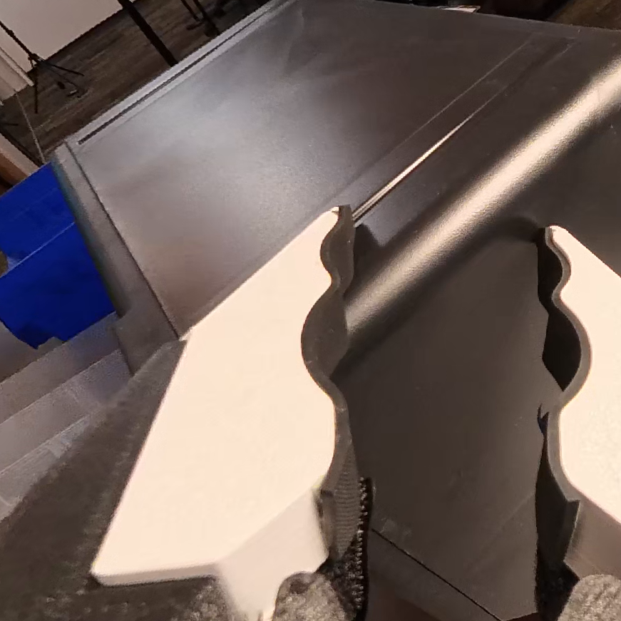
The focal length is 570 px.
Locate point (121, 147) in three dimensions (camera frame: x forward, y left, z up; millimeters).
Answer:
(285, 78, 75)

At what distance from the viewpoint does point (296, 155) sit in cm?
19.4

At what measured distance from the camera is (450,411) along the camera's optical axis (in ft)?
0.510

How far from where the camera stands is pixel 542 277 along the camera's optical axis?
0.402ft

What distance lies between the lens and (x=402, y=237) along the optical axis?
137mm

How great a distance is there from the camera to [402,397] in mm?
146

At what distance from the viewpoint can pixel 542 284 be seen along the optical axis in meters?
0.123

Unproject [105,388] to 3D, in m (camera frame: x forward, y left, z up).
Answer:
(0.325, 0.093, -0.037)

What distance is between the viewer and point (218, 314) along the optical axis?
0.106 m

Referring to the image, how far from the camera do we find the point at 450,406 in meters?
0.154

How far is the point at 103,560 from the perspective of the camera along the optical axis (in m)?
0.072
